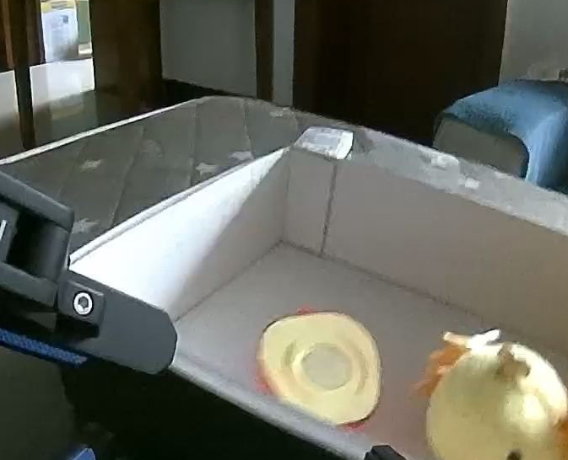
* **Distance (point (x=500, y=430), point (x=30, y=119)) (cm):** 281.6
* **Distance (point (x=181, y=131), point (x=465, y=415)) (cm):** 48.1
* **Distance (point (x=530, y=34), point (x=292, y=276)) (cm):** 178.2
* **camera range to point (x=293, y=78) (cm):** 257.6
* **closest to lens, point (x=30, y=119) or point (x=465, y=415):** point (x=465, y=415)
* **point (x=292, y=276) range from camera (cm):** 36.6
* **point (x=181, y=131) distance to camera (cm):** 63.3
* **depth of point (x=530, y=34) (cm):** 182.5
